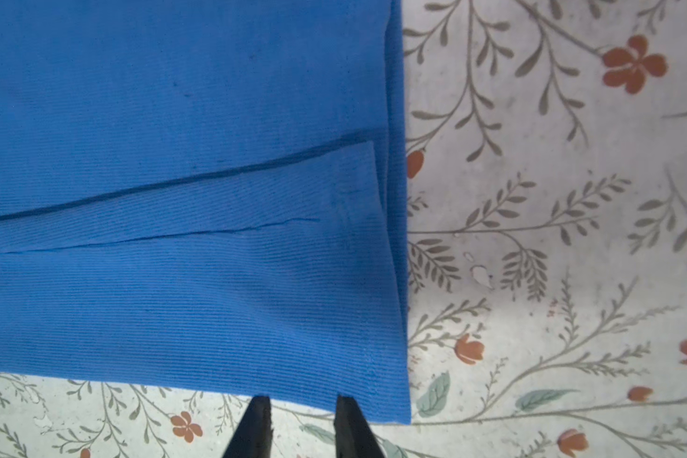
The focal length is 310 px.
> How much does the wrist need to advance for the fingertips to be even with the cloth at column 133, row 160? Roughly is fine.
0.08 m
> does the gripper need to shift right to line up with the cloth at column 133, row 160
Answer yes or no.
no
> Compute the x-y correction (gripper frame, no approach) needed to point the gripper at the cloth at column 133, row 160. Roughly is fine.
left: 0.08 m, then up: 0.05 m
